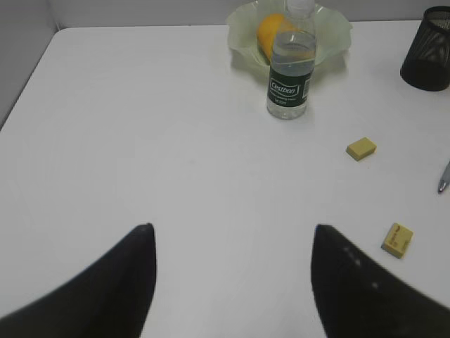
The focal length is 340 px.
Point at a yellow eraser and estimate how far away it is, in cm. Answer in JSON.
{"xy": [396, 243], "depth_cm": 36.5}
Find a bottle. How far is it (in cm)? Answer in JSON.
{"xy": [294, 44], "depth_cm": 42.9}
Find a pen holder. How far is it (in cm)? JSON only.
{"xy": [425, 68], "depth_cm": 52.8}
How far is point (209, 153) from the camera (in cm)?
46.2
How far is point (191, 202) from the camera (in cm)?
41.2
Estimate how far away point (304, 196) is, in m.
0.416
